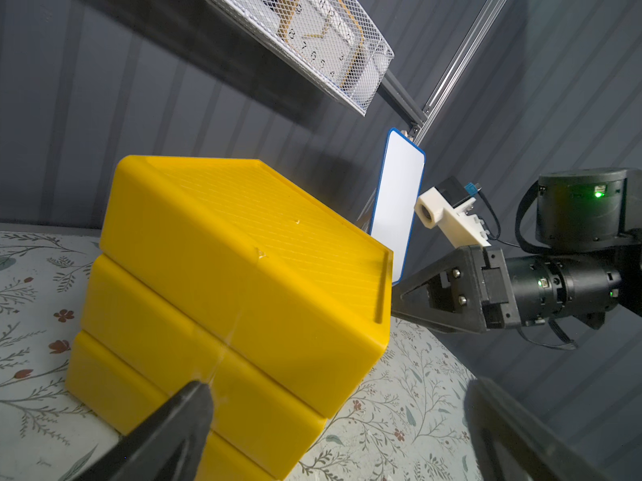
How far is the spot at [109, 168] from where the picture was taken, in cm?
43.0 centimeters from the camera.
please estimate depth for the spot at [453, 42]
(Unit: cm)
The camera is 71.2 centimeters from the spot at [453, 42].
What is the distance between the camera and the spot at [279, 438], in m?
Looks like 0.195 meters.
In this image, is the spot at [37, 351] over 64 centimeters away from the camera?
Nope
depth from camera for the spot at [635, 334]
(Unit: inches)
I'd say 20.8 inches.
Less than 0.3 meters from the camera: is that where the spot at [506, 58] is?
Nope
